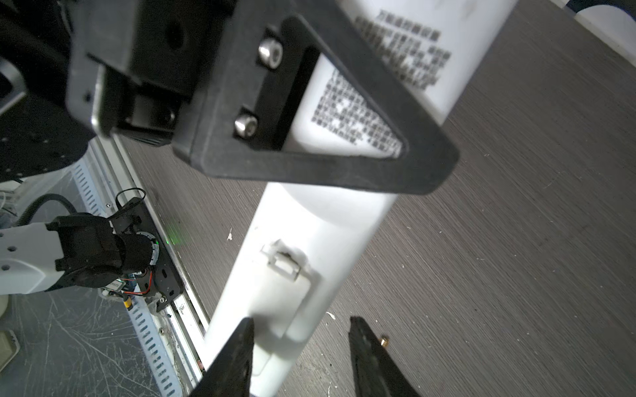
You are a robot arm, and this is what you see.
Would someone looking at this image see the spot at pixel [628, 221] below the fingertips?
no
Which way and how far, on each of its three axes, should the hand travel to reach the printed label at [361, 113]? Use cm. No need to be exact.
2 to the right, 8 up, 2 forward
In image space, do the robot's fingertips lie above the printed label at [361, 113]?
no
